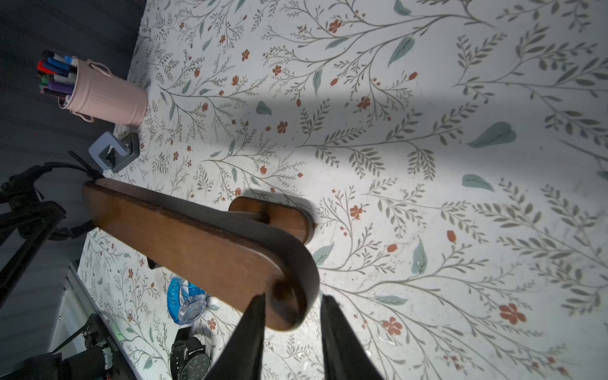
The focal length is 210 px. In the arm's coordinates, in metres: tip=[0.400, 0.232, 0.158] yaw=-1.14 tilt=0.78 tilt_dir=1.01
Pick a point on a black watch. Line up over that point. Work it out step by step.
Black watch: at (191, 362)
Where the gripper would land: (296, 307)
Error right in the picture: about -0.225 m
Error up in the picture: about -0.139 m
Picture right, in the arm's axes = (cos(yaw), sin(yaw)) = (cos(-1.14), sin(-1.14)) = (0.418, -0.909)
Picture up, in the arm's axes = (-sin(yaw), cos(yaw)) = (0.909, 0.418)
Move = error right * picture right + error up * picture up = -0.225 * (0.418, -0.909) + (-0.139) * (0.909, 0.418) = (-0.220, 0.146) m
New position = tip + move = (0.400, 0.232) + (-0.220, 0.146) = (0.180, 0.378) m
Distance to move = sqrt((-0.220)^2 + 0.146^2) = 0.264 m
Lined up before moving (within 0.02 m)? 0.264 >= 0.02, so no
